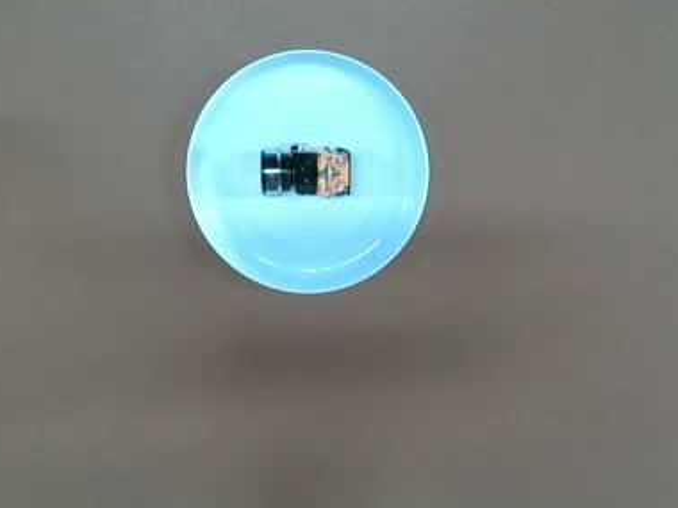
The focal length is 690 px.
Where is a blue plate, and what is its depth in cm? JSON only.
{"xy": [298, 243], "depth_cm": 55.7}
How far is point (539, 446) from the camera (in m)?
0.616
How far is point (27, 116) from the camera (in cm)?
52.5
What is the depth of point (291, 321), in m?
0.577
